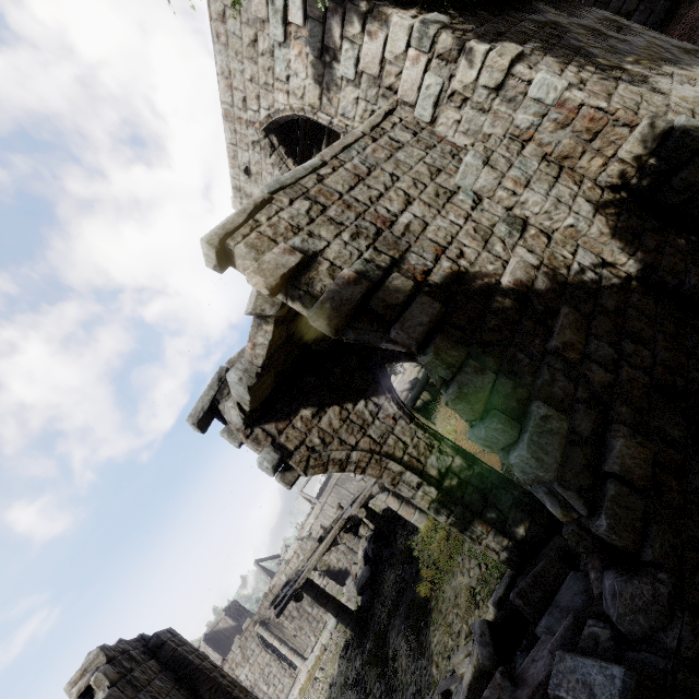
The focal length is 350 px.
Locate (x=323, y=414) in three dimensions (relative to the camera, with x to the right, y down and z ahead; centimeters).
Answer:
(-49, 123, 662)

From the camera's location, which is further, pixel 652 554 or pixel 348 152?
pixel 348 152

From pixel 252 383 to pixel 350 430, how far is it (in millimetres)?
2197

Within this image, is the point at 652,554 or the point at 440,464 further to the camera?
the point at 440,464

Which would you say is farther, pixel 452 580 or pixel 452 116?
pixel 452 580

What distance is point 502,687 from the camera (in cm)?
390

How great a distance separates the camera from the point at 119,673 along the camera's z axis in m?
7.11

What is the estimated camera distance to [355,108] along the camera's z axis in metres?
7.06

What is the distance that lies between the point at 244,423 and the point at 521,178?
235 inches

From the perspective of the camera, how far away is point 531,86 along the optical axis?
538 centimetres

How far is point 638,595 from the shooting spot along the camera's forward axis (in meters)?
2.89

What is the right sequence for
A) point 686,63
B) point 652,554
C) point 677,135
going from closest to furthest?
point 652,554 < point 677,135 < point 686,63

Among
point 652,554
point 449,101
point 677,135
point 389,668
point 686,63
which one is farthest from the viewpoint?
point 389,668

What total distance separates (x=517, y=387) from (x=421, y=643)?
26.9 ft

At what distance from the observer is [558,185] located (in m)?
5.46

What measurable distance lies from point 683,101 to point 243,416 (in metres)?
8.92

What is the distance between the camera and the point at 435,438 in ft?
21.9

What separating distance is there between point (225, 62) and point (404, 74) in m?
4.50

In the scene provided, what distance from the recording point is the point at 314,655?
2030cm

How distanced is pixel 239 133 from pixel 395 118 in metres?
4.74

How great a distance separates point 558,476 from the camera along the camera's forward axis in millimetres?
3309

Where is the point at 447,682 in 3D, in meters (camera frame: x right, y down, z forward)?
(1.78, 6.05, 6.36)

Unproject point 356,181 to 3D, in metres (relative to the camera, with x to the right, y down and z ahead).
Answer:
(0.11, -2.52, 5.25)
